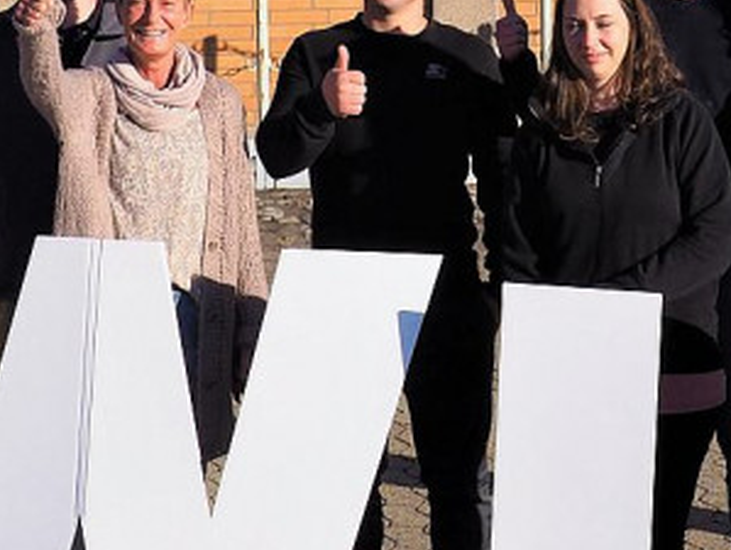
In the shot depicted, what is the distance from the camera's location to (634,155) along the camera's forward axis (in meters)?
5.61

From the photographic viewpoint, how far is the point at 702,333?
566 cm

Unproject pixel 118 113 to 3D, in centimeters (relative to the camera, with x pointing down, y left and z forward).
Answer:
(-38, 59, 599)

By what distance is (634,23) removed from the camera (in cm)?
566

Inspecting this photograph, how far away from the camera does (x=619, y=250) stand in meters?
5.62

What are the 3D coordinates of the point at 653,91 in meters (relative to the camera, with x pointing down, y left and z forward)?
(-0.41, -0.64, 5.62)

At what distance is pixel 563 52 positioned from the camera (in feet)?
18.6

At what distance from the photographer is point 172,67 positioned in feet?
19.9

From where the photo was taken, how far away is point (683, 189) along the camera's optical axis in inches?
221

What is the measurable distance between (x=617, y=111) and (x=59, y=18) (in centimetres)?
134

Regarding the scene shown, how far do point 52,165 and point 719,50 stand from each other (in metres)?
1.66

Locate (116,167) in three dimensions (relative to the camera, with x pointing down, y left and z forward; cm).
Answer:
(-26, 59, 599)

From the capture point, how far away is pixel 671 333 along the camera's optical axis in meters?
5.63

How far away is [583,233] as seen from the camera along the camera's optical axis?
563 cm
